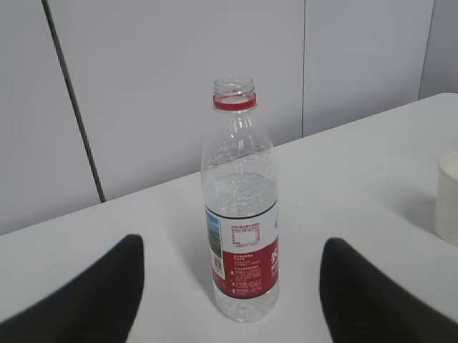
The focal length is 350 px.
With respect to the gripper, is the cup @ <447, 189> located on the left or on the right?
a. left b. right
b. right
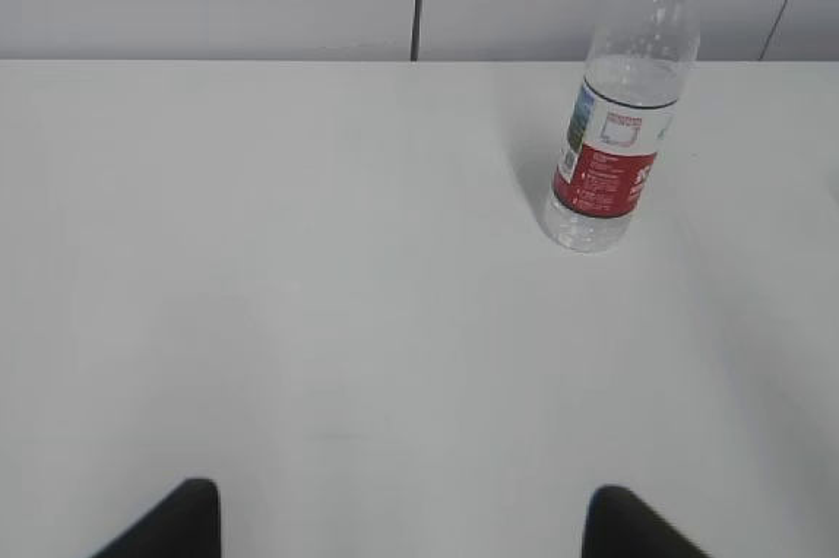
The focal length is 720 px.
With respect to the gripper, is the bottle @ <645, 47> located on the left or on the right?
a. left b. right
b. right
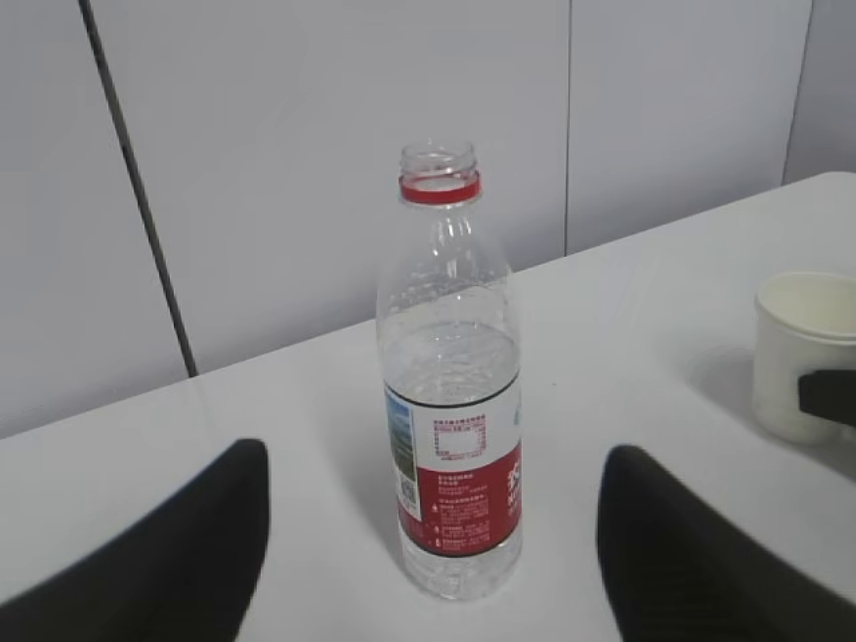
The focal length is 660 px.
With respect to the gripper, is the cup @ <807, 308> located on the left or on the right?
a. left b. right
b. right
